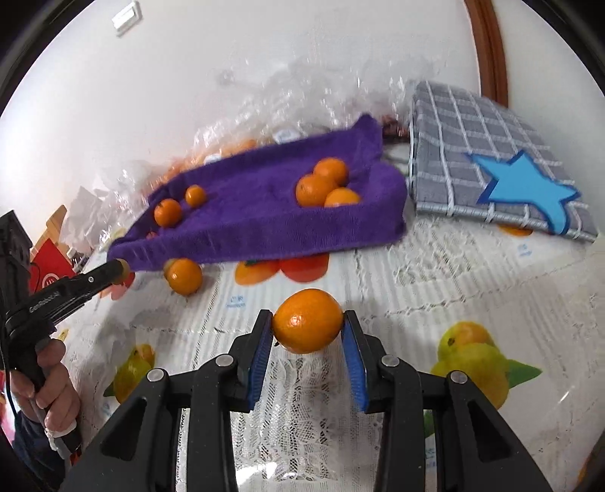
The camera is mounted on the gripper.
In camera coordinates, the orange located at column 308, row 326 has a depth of 10.1 centimeters.
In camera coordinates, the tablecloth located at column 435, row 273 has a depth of 14.9 centimeters.
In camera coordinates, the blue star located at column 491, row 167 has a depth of 18.7 centimeters.
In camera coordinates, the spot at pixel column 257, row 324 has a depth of 9.9 centimeters.
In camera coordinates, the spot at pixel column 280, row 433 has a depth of 9.9 centimeters.
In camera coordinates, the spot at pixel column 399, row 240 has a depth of 17.7 centimeters.
